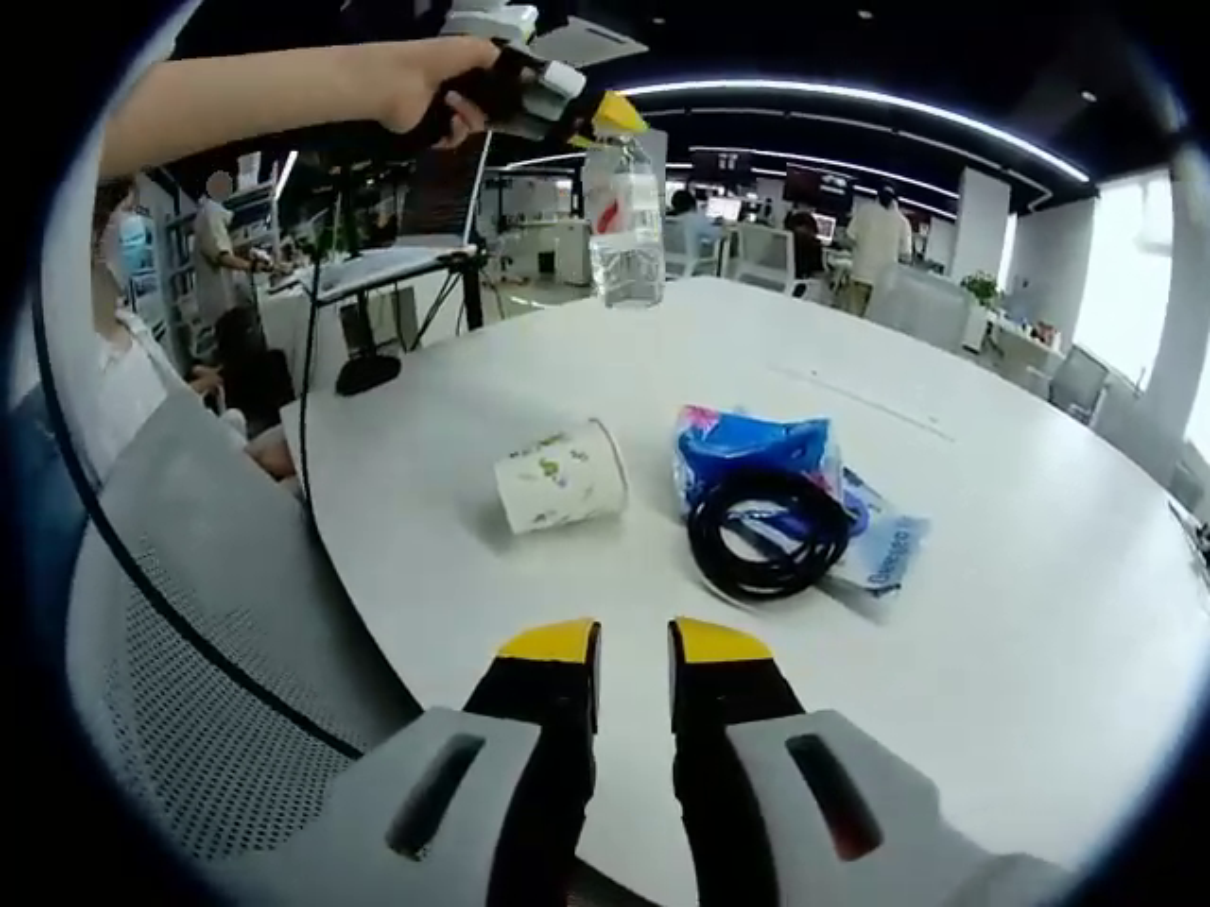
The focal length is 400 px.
how wide would u say the paper cup near (564, 480) is
No need to be exact.
57mm
What depth does the camera see the blue plastic packet at? No need to be exact.
314mm
How long is the paper cup near (564, 480)? No need to be exact.
81mm
Where along the depth axis is the paper cup near (564, 480), counting from the camera? No need to be exact.
253mm
